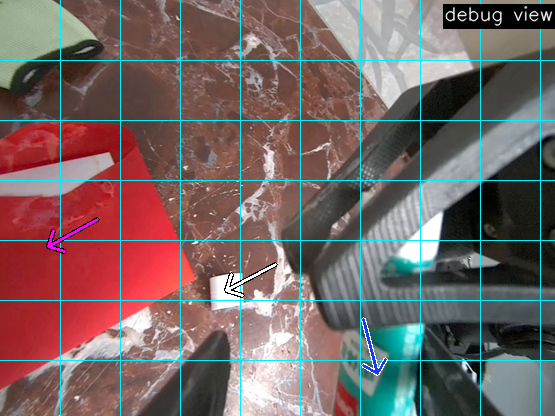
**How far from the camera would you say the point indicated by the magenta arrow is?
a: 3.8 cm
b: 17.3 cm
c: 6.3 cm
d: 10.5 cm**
b

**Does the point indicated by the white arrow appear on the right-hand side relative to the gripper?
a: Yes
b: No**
b

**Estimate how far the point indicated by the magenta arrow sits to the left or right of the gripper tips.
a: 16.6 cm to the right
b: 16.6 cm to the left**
b

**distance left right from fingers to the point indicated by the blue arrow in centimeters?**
1.6 cm to the right

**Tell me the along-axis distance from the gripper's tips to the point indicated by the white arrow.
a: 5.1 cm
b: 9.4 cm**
b

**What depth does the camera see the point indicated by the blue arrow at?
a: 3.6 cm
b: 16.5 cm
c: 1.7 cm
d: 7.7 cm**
d

